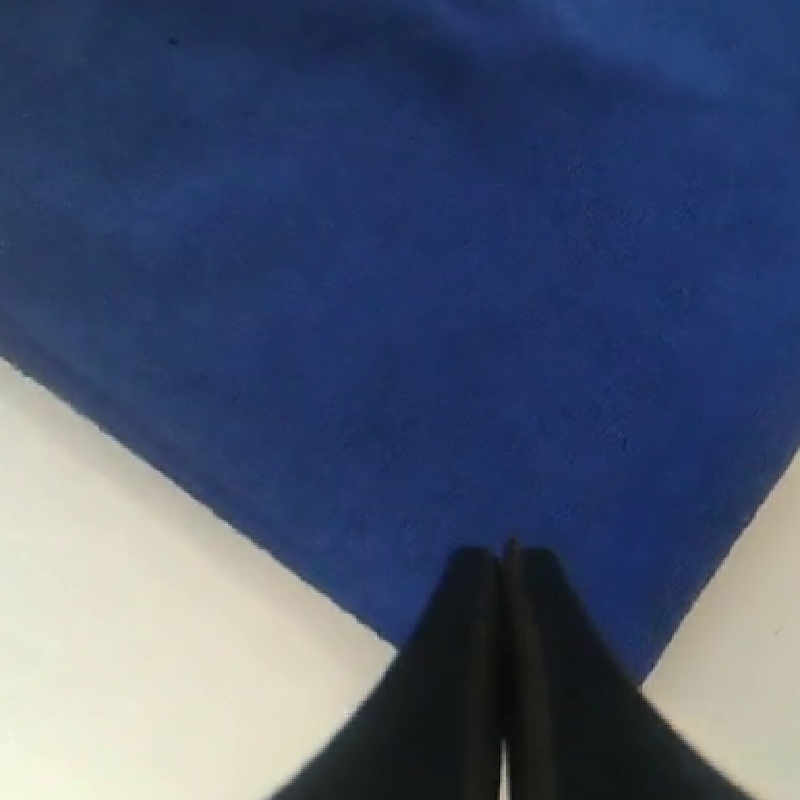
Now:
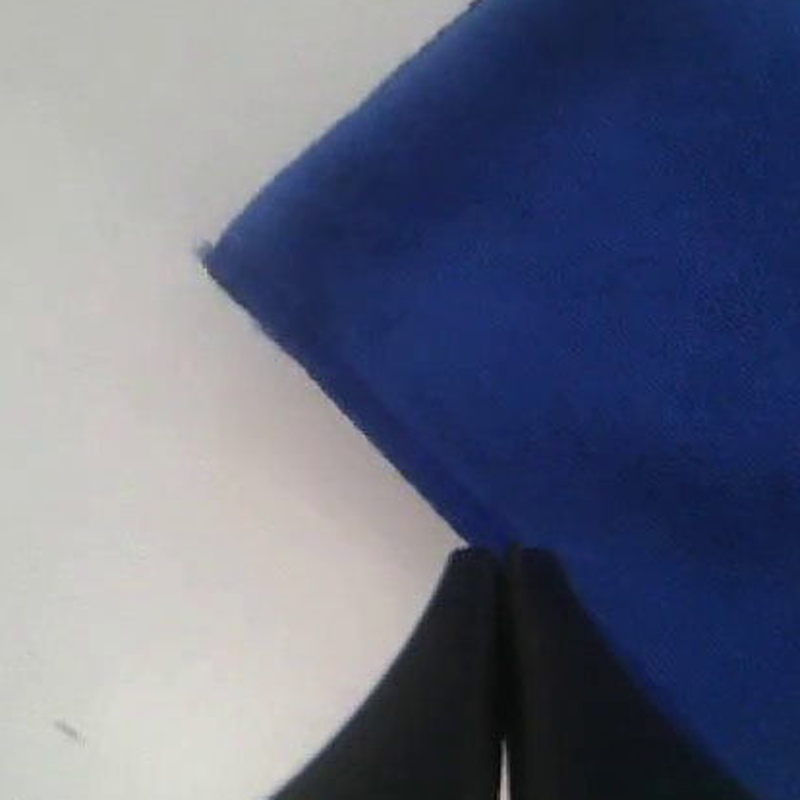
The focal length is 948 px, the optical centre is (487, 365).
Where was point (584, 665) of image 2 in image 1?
on the gripper
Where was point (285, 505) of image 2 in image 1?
out of view
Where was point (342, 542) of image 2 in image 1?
out of view
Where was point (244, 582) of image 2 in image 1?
out of view
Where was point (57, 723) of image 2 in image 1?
out of view
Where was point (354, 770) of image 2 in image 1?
on the gripper
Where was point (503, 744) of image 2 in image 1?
on the gripper
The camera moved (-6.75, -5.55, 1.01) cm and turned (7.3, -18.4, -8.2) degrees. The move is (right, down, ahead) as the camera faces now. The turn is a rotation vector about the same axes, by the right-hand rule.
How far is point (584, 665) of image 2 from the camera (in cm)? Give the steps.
In image 1: it moves with the camera, so can't triangulate
Depth by eye ≈ 8.7 cm
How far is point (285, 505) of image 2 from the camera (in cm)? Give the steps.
In image 1: out of view, so can't triangulate
Depth by eye ≈ 21.1 cm
